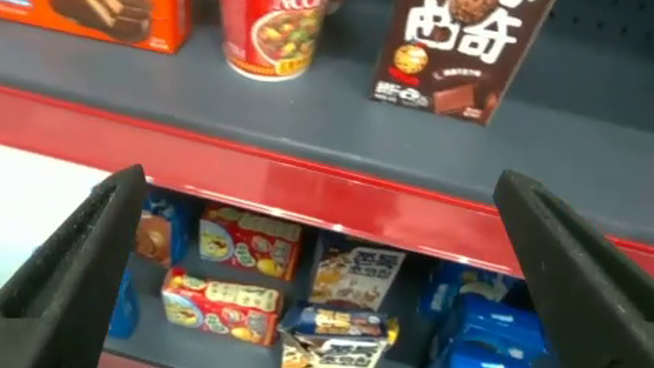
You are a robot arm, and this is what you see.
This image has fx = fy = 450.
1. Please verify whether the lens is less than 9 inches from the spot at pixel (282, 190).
no
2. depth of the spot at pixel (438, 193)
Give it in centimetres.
about 29.0 centimetres
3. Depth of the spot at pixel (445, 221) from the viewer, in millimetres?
about 292 millimetres
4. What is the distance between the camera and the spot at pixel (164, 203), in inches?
about 25.4 inches
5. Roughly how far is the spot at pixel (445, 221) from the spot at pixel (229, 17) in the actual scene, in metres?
about 0.199 metres
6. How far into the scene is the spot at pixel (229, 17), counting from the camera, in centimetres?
about 31.1 centimetres
